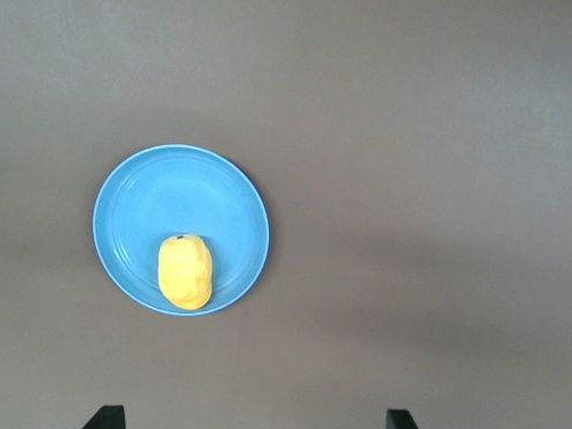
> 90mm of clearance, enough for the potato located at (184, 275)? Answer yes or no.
Yes
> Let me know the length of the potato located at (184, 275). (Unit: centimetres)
8.5cm
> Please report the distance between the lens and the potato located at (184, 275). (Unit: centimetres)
48.3cm
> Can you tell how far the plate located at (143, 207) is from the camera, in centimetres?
50.9cm
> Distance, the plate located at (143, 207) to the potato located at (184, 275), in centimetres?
9.7cm
